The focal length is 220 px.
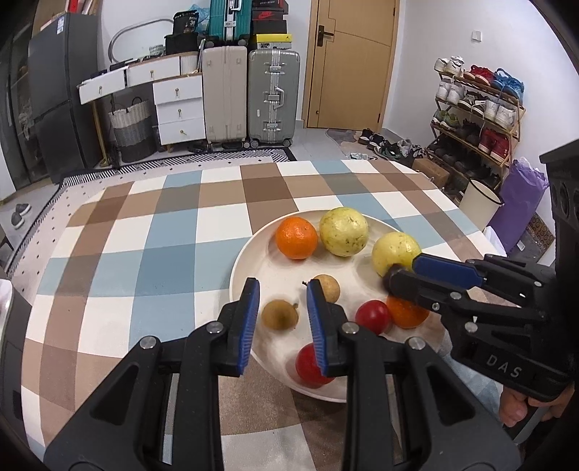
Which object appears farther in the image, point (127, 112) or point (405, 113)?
point (405, 113)

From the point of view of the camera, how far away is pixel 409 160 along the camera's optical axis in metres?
1.78

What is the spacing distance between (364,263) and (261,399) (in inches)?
7.69

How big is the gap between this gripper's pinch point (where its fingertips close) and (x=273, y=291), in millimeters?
112

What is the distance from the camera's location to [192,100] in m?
1.37

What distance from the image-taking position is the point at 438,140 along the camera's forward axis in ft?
5.16

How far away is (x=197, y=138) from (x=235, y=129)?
1.032 feet

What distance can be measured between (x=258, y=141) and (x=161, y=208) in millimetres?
1514

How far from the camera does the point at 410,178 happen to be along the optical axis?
47.7 centimetres

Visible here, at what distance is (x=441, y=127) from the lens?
1394 millimetres

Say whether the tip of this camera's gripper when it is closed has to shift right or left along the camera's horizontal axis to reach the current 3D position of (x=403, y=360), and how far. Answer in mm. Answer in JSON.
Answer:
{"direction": "right", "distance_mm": 44}

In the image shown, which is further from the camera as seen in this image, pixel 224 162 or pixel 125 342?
pixel 224 162

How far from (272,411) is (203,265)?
0.18 meters

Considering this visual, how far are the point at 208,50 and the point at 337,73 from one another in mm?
1466

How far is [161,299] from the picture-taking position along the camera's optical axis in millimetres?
213

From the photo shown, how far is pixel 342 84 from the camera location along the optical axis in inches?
80.97

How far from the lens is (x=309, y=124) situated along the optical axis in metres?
2.29

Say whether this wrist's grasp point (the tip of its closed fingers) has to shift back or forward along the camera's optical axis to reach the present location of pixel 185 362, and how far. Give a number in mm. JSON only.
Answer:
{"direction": "back", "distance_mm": 74}

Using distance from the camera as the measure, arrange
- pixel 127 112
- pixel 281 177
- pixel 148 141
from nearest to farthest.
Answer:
pixel 281 177 → pixel 127 112 → pixel 148 141

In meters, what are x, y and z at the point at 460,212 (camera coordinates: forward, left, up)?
(0.387, -0.400, 0.035)

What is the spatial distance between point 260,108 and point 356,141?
121.1cm

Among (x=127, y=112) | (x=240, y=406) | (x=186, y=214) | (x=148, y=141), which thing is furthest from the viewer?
(x=148, y=141)

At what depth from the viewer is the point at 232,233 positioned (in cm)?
29.9

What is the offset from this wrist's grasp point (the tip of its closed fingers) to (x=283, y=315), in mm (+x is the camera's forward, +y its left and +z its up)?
(60, 0, -44)

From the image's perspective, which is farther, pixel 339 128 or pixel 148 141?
pixel 339 128

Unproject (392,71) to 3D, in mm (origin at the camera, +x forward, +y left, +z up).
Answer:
(2026, -1360, 1947)

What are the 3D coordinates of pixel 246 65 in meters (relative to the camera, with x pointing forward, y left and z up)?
(1.272, 0.266, 1.161)
